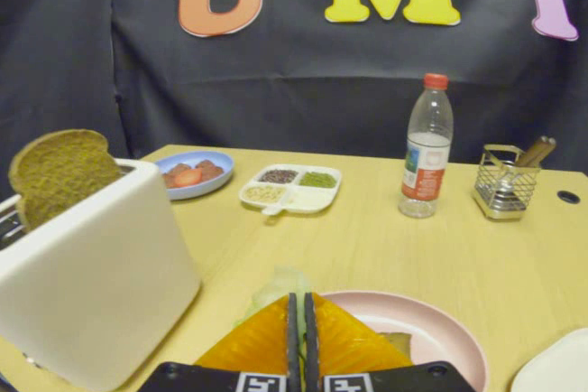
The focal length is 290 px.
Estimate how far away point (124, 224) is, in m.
0.172
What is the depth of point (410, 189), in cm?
40.5
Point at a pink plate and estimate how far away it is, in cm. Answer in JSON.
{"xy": [393, 313], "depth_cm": 22.8}
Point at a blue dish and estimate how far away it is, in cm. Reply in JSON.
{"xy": [180, 193], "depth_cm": 46.0}
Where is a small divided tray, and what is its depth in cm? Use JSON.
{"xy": [272, 191], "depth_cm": 48.5}
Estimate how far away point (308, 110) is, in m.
0.748
